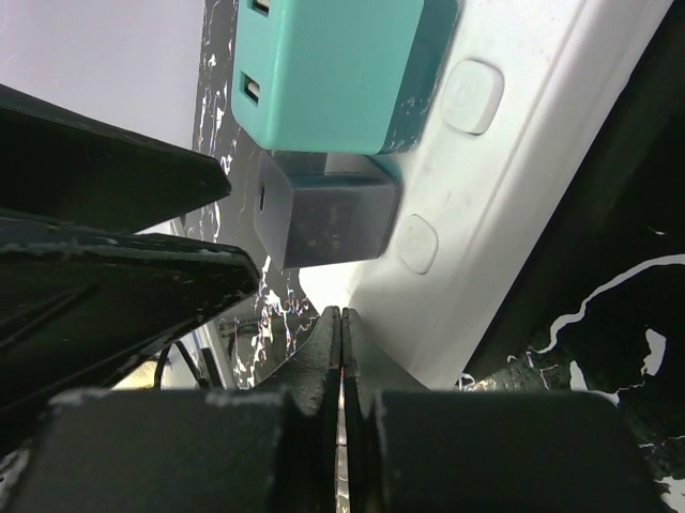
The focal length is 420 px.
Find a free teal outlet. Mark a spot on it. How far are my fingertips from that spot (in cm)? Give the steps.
Where the fingertips would meet: pixel (341, 315), depth ≈ 14.9 cm
Free teal outlet: pixel (336, 75), depth ≈ 8.9 cm
Forward = object depth - fingertip depth = 8.9 - 14.9 = -6.0 cm
Right of the fingertips ≈ 0.0 cm
Down from the fingertips ≈ -5.9 cm
Distance = √(forward² + right² + down²) = √((-6.0)² + 0.0² + (-5.9)²) = 8.4 cm
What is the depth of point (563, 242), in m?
0.115
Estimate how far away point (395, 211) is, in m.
0.124
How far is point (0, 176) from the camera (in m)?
0.108
